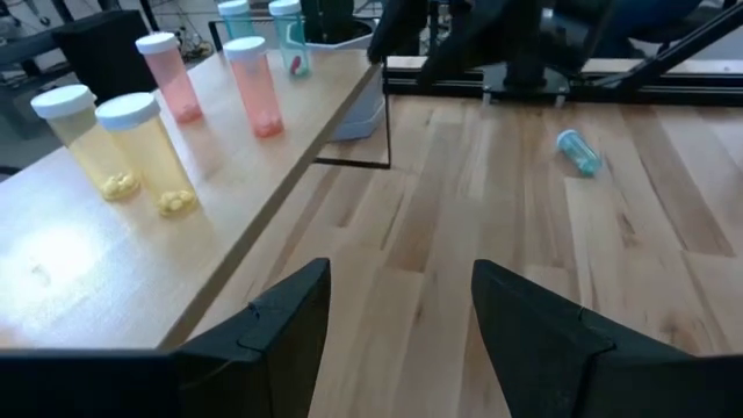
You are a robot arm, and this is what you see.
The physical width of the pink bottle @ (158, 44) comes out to 23 millimeters.
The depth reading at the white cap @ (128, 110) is 170 millimeters.
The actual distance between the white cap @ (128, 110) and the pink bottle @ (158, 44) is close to 122 millimeters.
